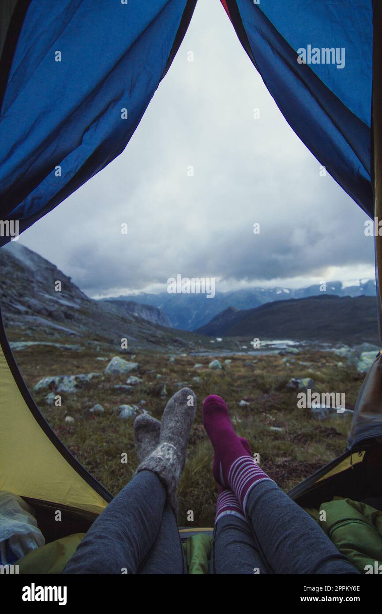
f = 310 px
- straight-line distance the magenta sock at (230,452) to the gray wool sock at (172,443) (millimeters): 154
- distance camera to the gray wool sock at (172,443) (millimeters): 773
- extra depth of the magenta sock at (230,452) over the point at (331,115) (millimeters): 102
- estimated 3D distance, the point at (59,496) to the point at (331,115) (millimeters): 888
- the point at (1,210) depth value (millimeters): 562
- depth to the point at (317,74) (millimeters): 585
